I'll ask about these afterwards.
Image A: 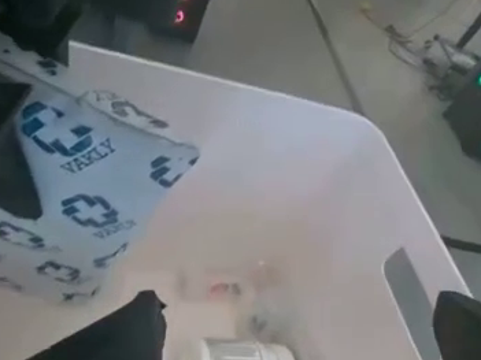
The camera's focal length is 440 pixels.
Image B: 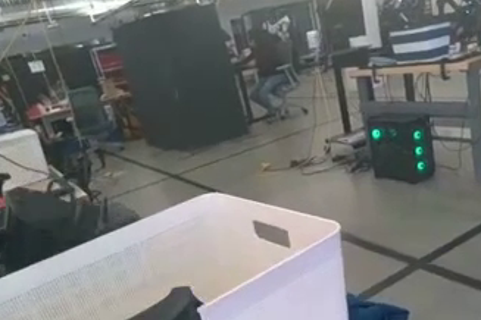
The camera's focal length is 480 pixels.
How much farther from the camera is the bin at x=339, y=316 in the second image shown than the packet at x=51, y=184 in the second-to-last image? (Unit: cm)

34.3 cm

